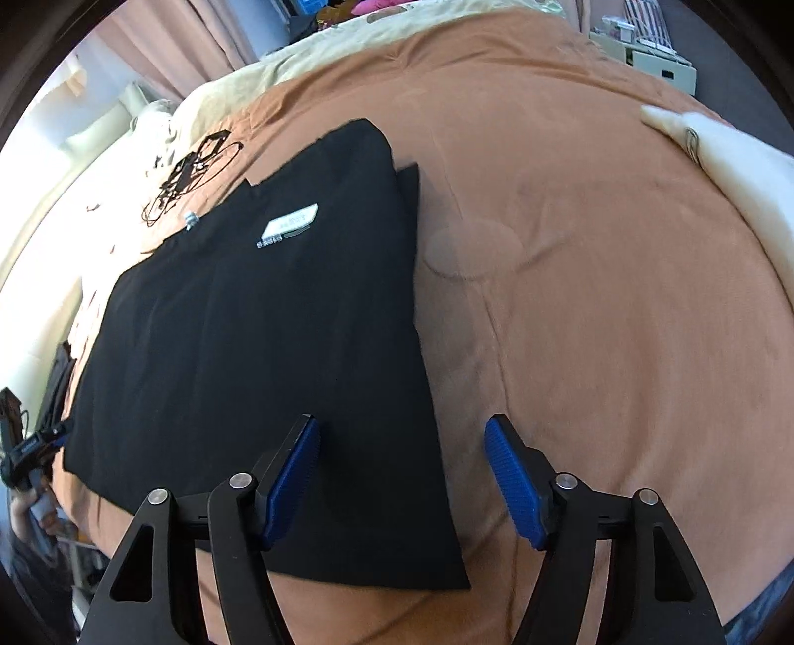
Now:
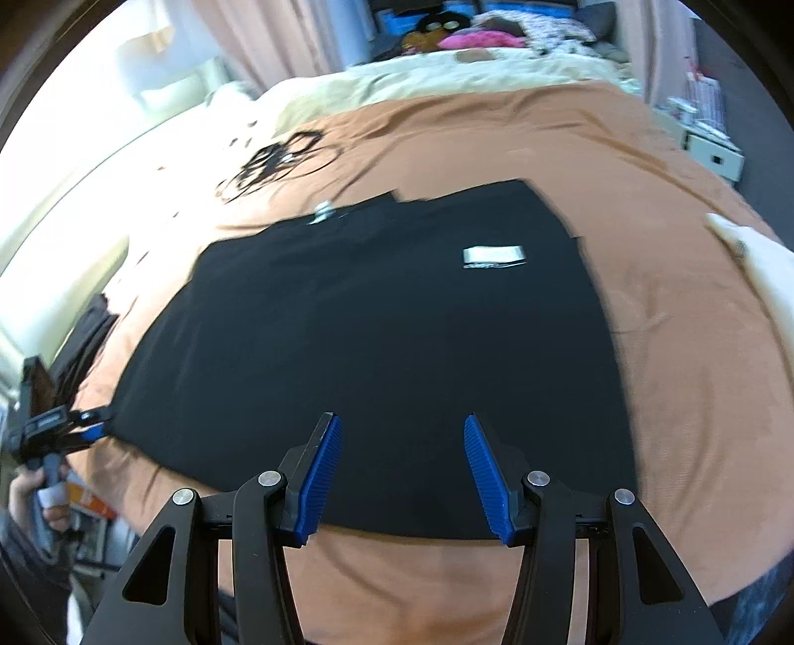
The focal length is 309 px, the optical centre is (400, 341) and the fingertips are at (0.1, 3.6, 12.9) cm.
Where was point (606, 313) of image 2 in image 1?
[431, 254]
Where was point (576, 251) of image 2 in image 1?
[413, 183]
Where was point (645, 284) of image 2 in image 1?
[534, 201]
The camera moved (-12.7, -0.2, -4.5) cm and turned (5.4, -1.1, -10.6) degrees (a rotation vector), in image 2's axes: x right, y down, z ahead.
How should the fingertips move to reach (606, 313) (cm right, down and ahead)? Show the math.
In image 1: (431, 254)
Lens distortion: too large to triangulate
Estimated depth ≈ 19.7 cm
Right of the camera ≈ 15.8 cm
Down from the camera ≈ -2.1 cm
Offset = (right, down, depth) - fingertips = (15.8, -2.1, 19.7) - (0.1, 3.6, 12.9) = (15.7, -5.7, 6.8) cm
If I closed now, would that point be between the fingertips? no
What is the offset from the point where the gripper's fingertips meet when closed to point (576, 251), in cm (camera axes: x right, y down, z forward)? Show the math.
In image 1: (413, 183)
Lens distortion: too large to triangulate
Estimated depth ≈ 24.0 cm
Right of the camera ≈ 16.2 cm
Down from the camera ≈ -8.3 cm
Offset = (right, down, depth) - fingertips = (16.2, -8.3, 24.0) - (0.1, 3.6, 12.9) = (16.1, -11.9, 11.1) cm
If I closed now, would that point be between the fingertips? no
